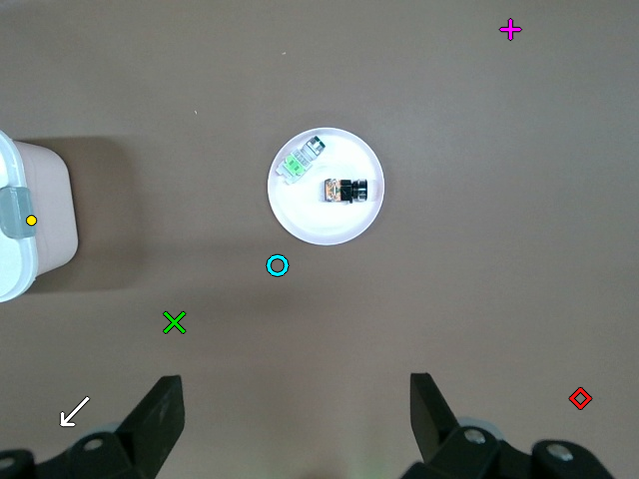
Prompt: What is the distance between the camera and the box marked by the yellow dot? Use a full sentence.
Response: In this image, the depth of the box marked by the yellow dot is roughly 50.1 cm.

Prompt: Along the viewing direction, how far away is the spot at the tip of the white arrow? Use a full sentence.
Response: The spot at the tip of the white arrow lies at roughly 70.0 cm from the camera.

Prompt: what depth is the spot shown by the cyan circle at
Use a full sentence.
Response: The depth at the spot shown by the cyan circle is 64.7 cm.

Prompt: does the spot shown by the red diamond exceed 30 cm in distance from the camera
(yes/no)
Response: Yes.

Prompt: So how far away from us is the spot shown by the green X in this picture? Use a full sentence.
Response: Seen from the camera, the spot shown by the green X lies at a depth of 66.6 cm.

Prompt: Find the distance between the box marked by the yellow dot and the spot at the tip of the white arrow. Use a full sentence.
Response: Measured point to point, the box marked by the yellow dot and the spot at the tip of the white arrow are 42.5 cm apart.

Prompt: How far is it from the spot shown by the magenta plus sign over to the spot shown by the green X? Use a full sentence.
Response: The estimated distance from the spot shown by the green X to the spot shown by the magenta plus sign is 72.0 cm.

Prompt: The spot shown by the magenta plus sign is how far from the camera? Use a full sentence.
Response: The distance from the camera to the spot shown by the magenta plus sign is 58.4 cm.

